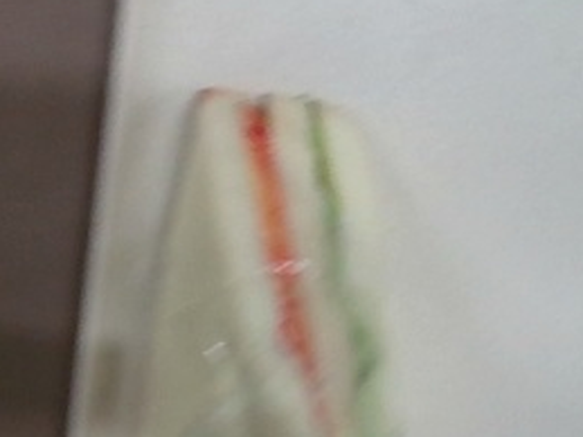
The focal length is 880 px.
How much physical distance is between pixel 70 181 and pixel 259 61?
0.07 meters

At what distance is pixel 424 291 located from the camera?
29.8 cm

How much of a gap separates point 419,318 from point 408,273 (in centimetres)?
1.7

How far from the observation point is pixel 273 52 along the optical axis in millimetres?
275

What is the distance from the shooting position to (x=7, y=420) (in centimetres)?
29.1

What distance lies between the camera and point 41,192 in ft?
0.90

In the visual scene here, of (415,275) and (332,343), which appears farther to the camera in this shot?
(415,275)

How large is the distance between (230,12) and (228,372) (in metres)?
0.11

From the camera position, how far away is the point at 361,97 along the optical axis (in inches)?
11.08

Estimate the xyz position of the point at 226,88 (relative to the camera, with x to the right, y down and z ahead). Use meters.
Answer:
(-0.021, -0.040, 0.275)

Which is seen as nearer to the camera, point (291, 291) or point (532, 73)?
point (291, 291)

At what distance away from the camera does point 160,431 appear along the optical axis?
0.28 metres

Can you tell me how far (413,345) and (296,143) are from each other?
82mm

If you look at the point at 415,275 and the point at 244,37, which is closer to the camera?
the point at 244,37

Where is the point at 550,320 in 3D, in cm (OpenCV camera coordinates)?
(8.7, 3.5, 30.7)

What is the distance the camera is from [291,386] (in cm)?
24.9

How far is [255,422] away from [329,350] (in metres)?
0.03

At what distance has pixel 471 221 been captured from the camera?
29.5cm

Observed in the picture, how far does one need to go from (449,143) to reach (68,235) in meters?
0.13

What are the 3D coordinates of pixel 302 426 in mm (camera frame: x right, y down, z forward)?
(3, 59, 245)

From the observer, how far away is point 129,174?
27.5 centimetres
